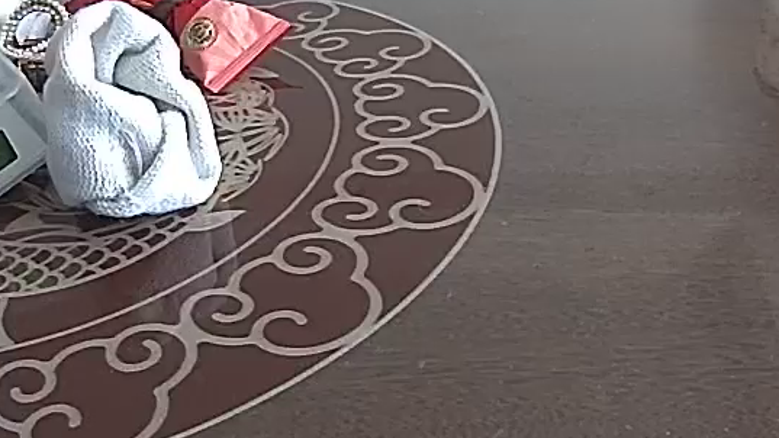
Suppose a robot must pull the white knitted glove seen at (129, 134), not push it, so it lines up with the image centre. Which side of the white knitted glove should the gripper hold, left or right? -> right
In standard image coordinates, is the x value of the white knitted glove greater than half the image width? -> no
